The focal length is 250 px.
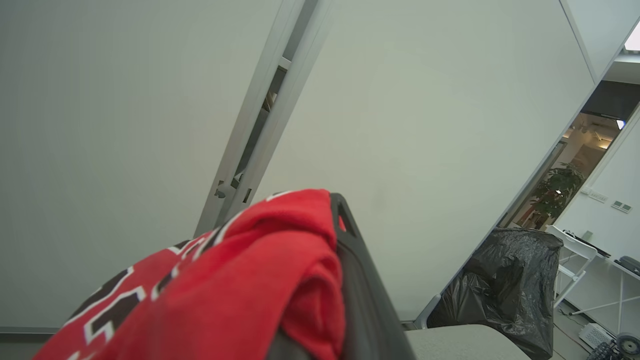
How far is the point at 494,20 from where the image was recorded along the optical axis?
52.5 centimetres

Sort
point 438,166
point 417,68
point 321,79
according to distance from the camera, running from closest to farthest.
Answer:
1. point 321,79
2. point 417,68
3. point 438,166

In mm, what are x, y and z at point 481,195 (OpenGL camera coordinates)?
(561, -56, -840)

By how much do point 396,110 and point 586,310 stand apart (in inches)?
156.18

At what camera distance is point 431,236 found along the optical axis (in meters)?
0.843

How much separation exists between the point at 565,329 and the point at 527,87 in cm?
296.7

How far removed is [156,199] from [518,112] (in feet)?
3.156

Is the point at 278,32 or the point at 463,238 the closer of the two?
the point at 278,32

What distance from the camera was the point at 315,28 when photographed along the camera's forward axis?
410mm

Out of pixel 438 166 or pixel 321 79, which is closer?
pixel 321 79

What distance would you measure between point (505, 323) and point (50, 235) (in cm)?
142.4

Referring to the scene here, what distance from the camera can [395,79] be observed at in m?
0.510

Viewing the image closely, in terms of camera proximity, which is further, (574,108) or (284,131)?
(574,108)

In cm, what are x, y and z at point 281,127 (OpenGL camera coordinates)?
(-7.5, 10.3, -48.8)

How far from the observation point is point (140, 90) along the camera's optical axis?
0.373 m

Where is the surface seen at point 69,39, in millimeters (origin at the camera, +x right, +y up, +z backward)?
(-342, 191, -312)

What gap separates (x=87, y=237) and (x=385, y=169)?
64.1 cm

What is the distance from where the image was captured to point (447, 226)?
85.4 centimetres

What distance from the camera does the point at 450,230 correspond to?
0.871 meters

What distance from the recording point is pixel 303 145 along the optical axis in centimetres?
51.6

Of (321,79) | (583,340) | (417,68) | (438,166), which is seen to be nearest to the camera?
(321,79)

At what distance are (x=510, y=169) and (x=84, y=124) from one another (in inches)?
44.62

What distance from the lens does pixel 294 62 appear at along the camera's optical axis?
43.0 centimetres
